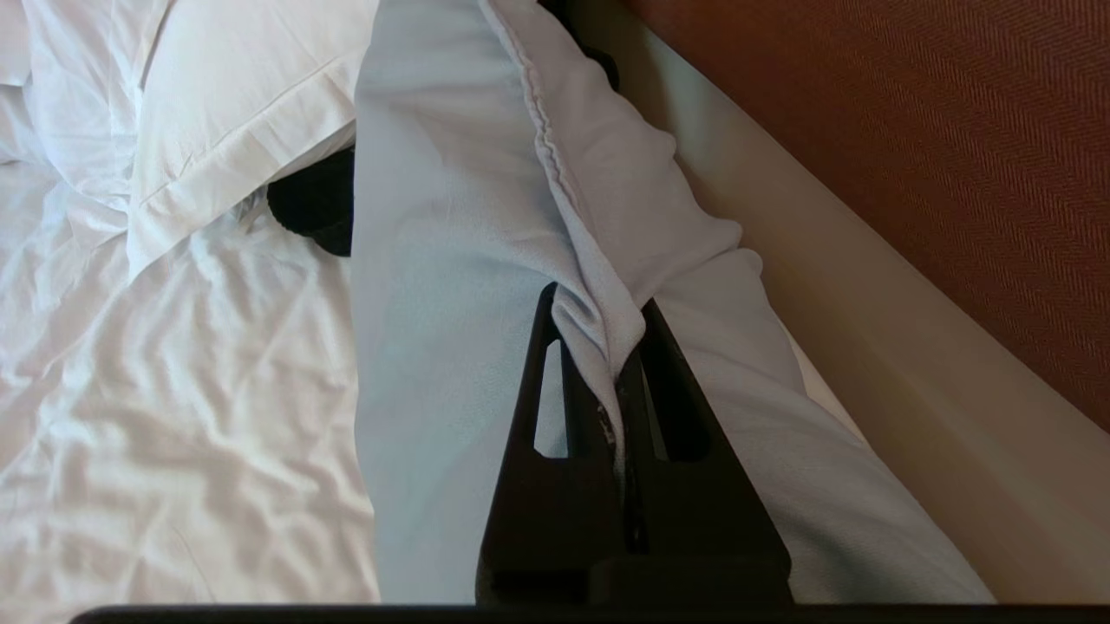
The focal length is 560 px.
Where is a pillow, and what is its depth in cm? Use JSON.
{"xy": [248, 109], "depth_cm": 49.4}
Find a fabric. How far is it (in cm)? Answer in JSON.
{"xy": [938, 109], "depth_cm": 34.7}
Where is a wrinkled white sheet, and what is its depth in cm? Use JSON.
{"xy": [183, 499], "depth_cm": 47.4}
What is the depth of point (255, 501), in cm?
47.3
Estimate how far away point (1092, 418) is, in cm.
35.3
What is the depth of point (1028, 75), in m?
0.289
